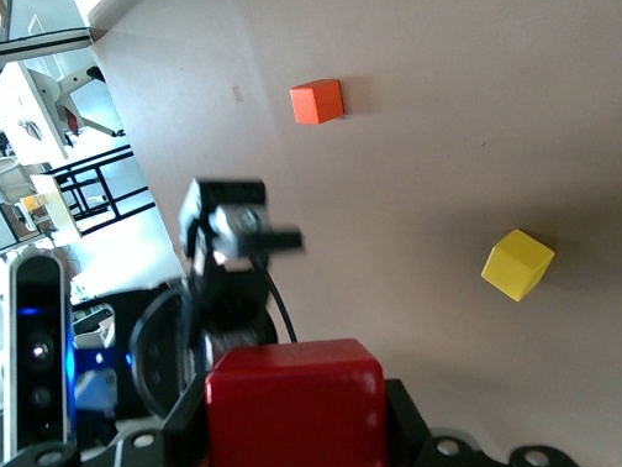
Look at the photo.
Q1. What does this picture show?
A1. It shows a close view of robot hardware with a glossy red part, next to a plain greyish surface with an orange-red block and a yellow cube on it, and a room with furniture off to the left.

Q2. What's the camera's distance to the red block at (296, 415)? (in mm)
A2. 135

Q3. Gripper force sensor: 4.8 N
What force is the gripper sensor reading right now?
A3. The gripper force sensor reads 4.8 N.

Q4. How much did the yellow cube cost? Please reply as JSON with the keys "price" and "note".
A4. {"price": null, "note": "The photo doesn't show what the cube cost, so I can't tell."}

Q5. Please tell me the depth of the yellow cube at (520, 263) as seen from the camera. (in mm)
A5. 490

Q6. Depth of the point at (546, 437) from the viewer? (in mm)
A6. 628

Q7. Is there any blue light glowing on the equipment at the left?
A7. Yes, there is blue light glowing on the equipment at the left.

